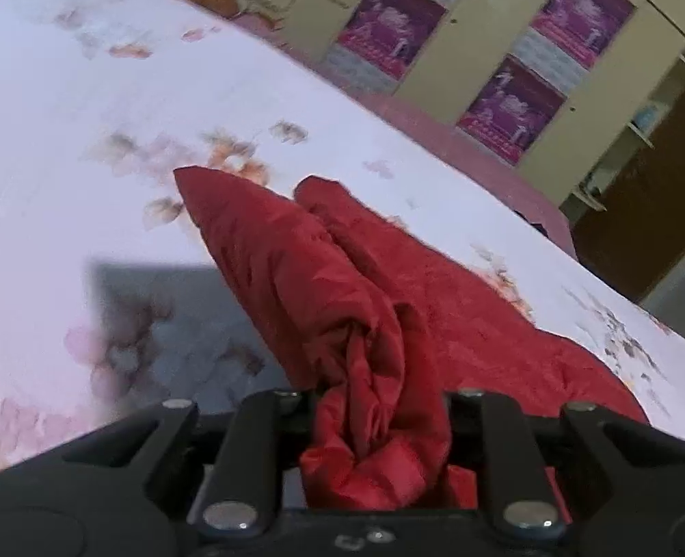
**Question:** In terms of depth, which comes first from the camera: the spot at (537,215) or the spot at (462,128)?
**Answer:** The spot at (537,215).

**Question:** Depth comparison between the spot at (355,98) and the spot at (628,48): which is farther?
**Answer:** The spot at (628,48).

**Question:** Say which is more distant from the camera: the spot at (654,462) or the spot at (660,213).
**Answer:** The spot at (660,213).

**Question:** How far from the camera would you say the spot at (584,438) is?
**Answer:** 8 cm.

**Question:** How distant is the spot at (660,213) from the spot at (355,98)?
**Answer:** 232 cm.

